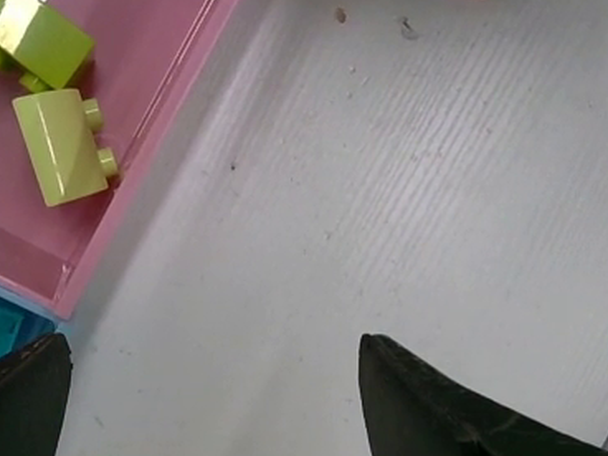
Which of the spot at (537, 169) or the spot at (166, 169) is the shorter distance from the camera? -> The spot at (166, 169)
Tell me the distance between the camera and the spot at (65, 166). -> 18.4 centimetres
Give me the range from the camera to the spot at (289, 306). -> 25.7 centimetres
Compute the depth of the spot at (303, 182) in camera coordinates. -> 25.5 centimetres
